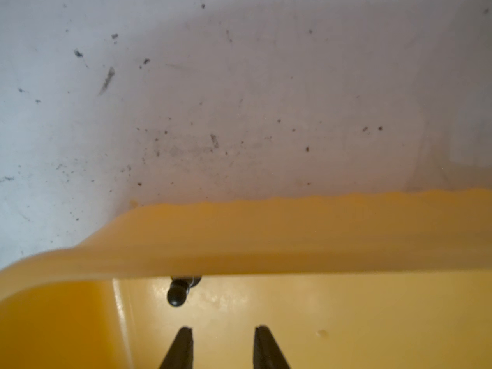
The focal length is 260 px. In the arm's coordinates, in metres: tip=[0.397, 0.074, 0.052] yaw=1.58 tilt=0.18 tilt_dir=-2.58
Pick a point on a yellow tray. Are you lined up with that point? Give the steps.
Yellow tray: pixel (429, 301)
Going straight down, the gripper lands at: (227, 279)
Error right in the image ~ 0.096 m
Error up in the image ~ -0.007 m
Image right, in the arm's axes = (cos(yaw), sin(yaw)) = (cos(1.58), sin(1.58)) = (-0.009, 1.000)
Image up, in the arm's axes = (-sin(yaw), cos(yaw)) = (-1.000, -0.009)
Move = error right * image right + error up * image up = 0.096 * (-0.009, 1.000) + (-0.007) * (-1.000, -0.009) = (0.006, 0.096) m
New position = tip + move = (0.397, 0.074) + (0.006, 0.096) = (0.403, 0.170) m
Distance to move = sqrt(0.006**2 + 0.096**2) = 0.096 m
Lined up (within 0.02 m)? 0.096 >= 0.02, so no
